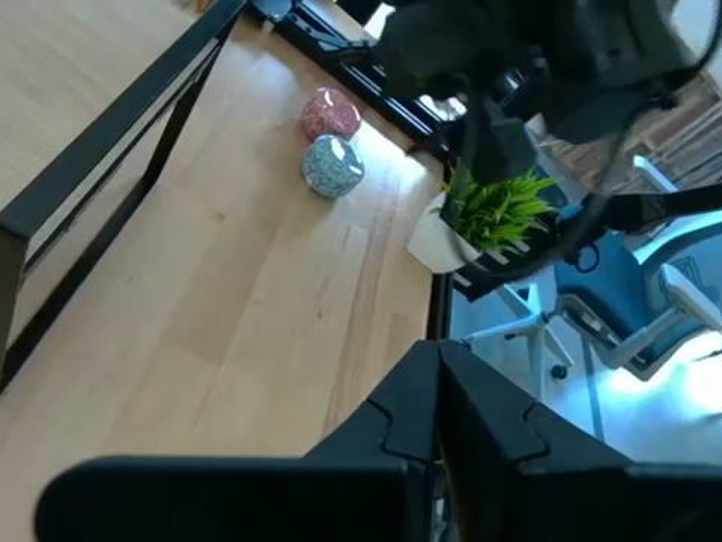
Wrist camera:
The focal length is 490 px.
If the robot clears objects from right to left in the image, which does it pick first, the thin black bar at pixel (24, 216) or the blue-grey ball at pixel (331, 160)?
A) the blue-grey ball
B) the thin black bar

A

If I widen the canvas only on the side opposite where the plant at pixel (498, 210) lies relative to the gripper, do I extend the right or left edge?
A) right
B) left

B

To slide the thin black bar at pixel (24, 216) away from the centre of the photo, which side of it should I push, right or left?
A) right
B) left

A

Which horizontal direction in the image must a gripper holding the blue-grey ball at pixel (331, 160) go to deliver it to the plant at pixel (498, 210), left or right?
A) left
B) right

B

